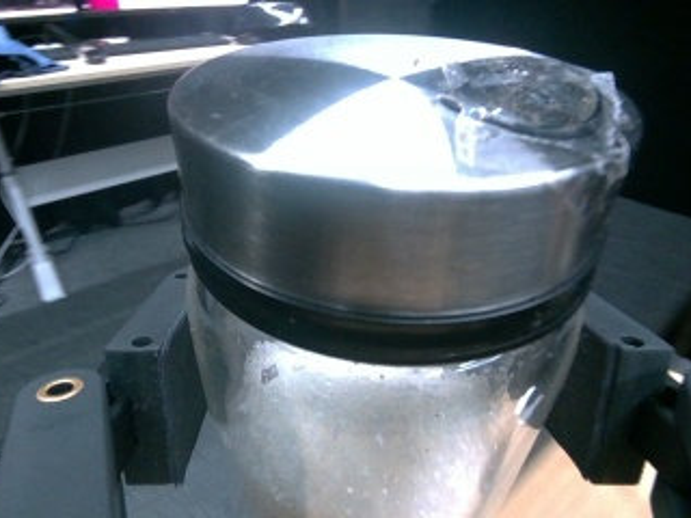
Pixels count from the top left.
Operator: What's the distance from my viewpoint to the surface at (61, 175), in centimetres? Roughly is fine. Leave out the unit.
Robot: 170
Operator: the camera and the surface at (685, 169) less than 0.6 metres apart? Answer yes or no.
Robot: No.
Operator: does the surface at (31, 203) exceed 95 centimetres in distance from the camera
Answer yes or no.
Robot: Yes.
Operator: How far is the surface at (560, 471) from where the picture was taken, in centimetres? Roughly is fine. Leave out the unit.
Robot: 35
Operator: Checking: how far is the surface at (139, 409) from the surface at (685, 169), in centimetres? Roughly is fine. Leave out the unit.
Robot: 132
